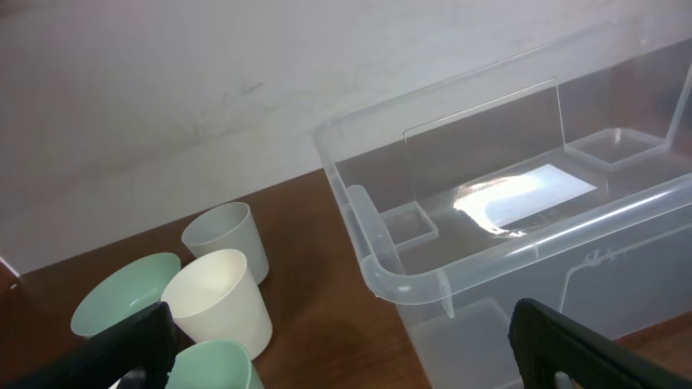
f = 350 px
Say the depth of the spot at pixel (234,240).
=> ~35.4 cm
The spot at pixel (562,262) is less than 8 cm from camera, true? Reply YES or NO.
=> NO
quick q: the spot at pixel (447,325) farther from cam than the spot at pixel (87,271)? Reply YES or NO.
=> NO
How far are the spot at pixel (562,262) and the spot at pixel (87,271) from each other?
=> ~65.8 cm
